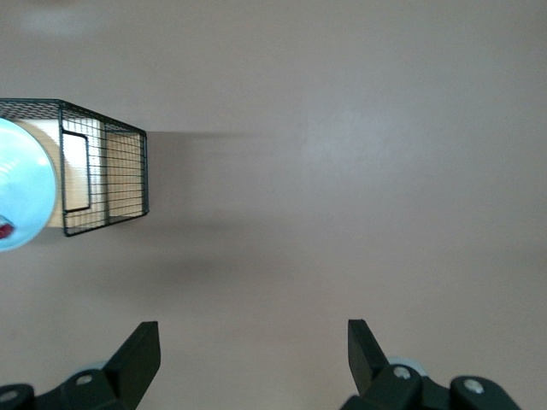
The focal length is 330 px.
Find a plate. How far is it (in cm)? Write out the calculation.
Position in the image: (27, 174)
Edges: (28, 133), (28, 242)
Size in the image = 242 − 133 = 109 px
Actual size ≈ 15.0 cm
Distance = focal length × actual size ÷ size in the image = 330 × 15.0 ÷ 109 = 45.4 cm
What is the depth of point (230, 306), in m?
0.639
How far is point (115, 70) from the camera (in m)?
0.600
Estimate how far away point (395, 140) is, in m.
0.603
